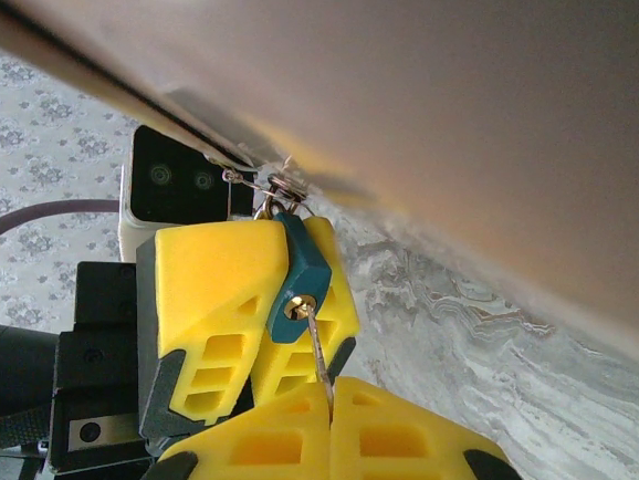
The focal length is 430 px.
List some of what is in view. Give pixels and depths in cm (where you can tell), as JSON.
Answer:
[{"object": "thin key", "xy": [318, 356]}, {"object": "brass keyhole", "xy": [299, 303], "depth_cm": 10.6}, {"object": "padlock", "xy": [299, 272], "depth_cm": 10.1}]

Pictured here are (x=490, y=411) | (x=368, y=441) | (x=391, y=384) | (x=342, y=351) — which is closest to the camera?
(x=368, y=441)

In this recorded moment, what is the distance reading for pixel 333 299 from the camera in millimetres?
117

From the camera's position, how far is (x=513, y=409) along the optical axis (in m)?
0.224

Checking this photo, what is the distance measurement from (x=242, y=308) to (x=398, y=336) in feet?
0.896

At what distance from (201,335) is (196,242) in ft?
0.076

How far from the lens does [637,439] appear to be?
0.524ft

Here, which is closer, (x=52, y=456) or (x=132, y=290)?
(x=52, y=456)

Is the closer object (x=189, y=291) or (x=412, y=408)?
(x=412, y=408)

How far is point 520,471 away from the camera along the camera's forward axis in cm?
21.6

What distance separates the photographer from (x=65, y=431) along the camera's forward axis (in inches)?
5.41

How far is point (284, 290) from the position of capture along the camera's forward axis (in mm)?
103

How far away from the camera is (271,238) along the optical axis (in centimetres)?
10.5

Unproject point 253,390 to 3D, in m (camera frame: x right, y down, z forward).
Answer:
(-0.020, 0.047, 0.133)

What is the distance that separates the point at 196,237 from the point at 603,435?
17.9 centimetres

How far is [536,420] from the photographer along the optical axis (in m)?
0.208

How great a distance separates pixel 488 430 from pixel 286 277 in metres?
0.199

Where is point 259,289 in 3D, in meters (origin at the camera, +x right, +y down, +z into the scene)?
(-0.014, 0.012, 0.102)
